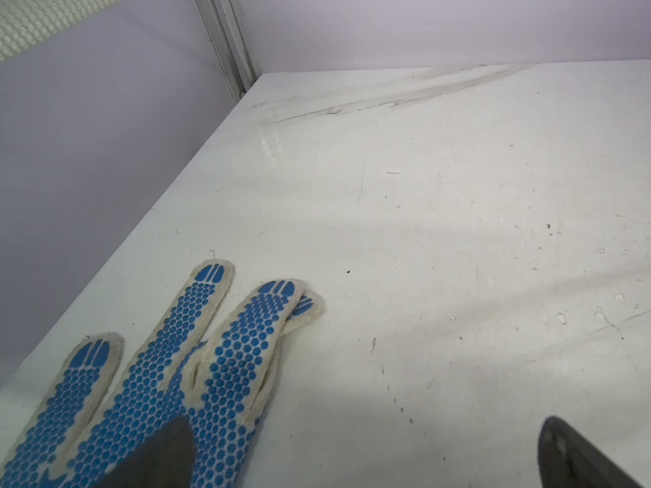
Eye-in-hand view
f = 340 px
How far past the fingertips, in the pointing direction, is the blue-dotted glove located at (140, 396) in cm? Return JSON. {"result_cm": 6.0}
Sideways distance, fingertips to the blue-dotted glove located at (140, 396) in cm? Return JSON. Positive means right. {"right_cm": -11.3}
